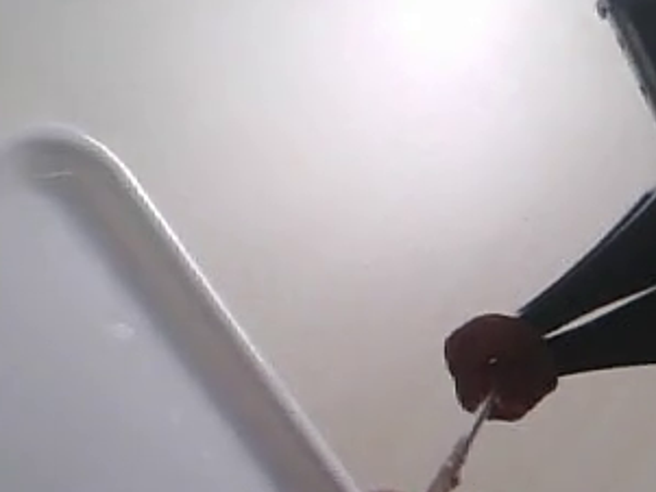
<question>Checking: how far is point (201, 66) from my camera right now?
(a) 373 millimeters
(b) 184 millimeters</question>
<answer>(a) 373 millimeters</answer>
<question>Camera-wise, point (103, 268) or point (397, 325), which is closer?
(a) point (103, 268)
(b) point (397, 325)</question>
<answer>(a) point (103, 268)</answer>
<question>Depth reading at point (365, 340)?
(a) 188 millimeters
(b) 392 millimeters
(c) 816 millimeters
(d) 1698 millimeters</question>
<answer>(b) 392 millimeters</answer>
<question>I'd like the distance from the camera to point (297, 401).
(a) 1282 millimeters
(b) 362 millimeters
(c) 681 millimeters</question>
<answer>(b) 362 millimeters</answer>
<question>Which one is closer up, point (214, 129) or point (443, 229)?
(a) point (443, 229)
(b) point (214, 129)</question>
<answer>(b) point (214, 129)</answer>
<question>Point (365, 340) is how far from point (214, 129)?
(a) 51 millimeters
(b) 94 millimeters</question>
<answer>(b) 94 millimeters</answer>
